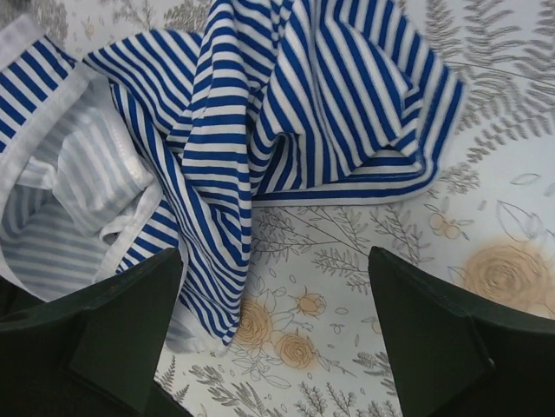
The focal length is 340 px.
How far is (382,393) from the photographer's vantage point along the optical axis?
225 mm

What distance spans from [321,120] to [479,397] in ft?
0.467

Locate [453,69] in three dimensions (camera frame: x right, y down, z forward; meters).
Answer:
(0.098, -0.080, 0.188)

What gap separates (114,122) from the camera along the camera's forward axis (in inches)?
8.42

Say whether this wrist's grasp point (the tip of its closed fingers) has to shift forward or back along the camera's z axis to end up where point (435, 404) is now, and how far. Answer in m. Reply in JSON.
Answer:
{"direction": "back", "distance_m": 0.062}

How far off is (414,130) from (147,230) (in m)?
0.167

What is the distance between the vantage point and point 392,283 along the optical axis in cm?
12.0

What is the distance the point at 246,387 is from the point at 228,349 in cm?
3.3

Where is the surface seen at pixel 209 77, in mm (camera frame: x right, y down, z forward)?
(-40, -78, 197)

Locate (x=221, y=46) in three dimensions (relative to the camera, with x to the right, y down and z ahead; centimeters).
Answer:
(-3.0, -8.8, 17.9)

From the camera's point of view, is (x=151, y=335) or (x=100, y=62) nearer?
(x=151, y=335)

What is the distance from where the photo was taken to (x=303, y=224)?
0.233 metres

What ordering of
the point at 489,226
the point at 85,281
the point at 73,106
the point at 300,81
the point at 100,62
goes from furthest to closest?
the point at 85,281, the point at 100,62, the point at 73,106, the point at 489,226, the point at 300,81

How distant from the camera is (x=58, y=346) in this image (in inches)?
2.63

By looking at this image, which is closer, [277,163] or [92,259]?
[277,163]

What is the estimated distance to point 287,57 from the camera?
6.62 inches

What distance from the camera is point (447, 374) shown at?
0.265 feet

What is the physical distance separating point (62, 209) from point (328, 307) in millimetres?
219

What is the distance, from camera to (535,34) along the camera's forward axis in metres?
0.173

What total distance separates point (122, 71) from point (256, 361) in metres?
0.235

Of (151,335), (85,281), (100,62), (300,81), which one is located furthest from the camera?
(85,281)

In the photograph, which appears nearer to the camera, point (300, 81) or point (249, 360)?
point (300, 81)

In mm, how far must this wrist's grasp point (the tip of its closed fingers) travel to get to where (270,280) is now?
103

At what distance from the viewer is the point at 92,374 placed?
0.079 meters

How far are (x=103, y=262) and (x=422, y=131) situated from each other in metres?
0.217

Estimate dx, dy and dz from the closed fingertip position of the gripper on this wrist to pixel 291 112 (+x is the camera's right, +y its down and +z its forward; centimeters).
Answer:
(0.8, -6.9, 2.1)

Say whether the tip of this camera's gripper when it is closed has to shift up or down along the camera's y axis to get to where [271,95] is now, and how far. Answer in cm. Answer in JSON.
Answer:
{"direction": "up", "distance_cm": 7.9}
